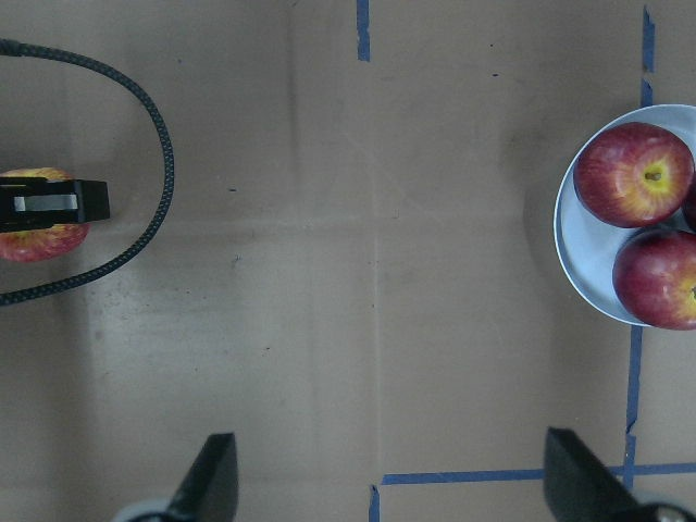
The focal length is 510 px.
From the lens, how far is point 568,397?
45.5 cm

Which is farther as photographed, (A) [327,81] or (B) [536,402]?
(B) [536,402]

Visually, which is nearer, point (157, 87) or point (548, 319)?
point (157, 87)

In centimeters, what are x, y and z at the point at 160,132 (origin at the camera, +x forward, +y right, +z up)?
(42.2, -15.8, 10.9)

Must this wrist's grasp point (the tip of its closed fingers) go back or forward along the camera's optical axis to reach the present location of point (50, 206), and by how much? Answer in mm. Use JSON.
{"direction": "forward", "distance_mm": 180}

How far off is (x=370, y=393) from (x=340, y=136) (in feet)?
0.74

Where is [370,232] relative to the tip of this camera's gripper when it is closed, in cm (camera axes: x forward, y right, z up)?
(27.4, 0.6, 8.4)

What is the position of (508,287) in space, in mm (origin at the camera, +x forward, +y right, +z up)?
(441, 139, -22)

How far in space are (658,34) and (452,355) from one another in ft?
1.04

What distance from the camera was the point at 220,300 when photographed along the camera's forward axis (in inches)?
17.37

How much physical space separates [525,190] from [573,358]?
15.6 centimetres

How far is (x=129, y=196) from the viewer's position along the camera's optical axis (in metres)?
0.43

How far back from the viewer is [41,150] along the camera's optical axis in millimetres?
423

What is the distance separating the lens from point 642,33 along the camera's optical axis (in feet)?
1.35

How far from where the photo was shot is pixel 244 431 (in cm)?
45.8

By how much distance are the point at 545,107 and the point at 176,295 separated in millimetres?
352

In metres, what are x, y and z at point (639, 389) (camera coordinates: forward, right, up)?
(0.454, 0.263, -0.115)

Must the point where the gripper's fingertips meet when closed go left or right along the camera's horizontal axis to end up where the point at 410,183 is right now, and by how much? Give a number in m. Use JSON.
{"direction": "right", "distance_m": 0.040}

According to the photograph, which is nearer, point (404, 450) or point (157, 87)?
point (157, 87)

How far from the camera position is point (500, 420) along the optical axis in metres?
0.46

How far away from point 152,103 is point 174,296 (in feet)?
0.54

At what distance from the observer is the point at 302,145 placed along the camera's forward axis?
0.42 metres

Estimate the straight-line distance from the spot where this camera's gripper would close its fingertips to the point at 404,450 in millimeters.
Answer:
324

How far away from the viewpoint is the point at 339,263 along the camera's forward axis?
0.44 metres

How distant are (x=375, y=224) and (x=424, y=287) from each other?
0.229ft
